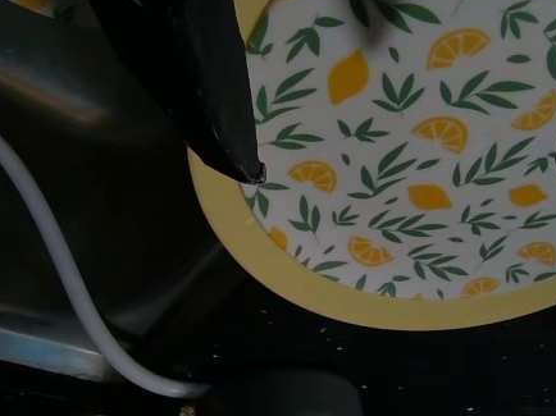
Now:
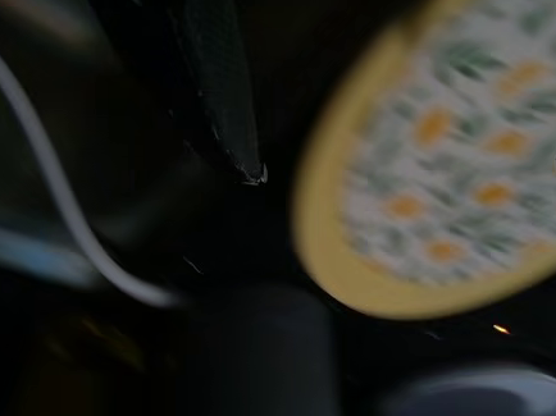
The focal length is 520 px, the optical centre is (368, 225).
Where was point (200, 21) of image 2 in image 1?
on the gripper
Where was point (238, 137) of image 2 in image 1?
on the gripper
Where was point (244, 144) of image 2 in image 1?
on the gripper
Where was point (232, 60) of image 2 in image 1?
on the gripper
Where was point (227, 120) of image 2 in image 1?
on the gripper
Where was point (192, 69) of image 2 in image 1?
on the gripper
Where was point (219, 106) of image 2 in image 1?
on the gripper
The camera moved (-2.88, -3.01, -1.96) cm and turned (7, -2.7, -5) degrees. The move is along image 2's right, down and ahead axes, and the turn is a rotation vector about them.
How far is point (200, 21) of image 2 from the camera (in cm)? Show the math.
In image 1: it moves with the camera, so can't triangulate
Estimated depth ≈ 7.1 cm
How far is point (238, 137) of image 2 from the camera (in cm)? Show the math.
In image 1: it moves with the camera, so can't triangulate
Estimated depth ≈ 9.4 cm
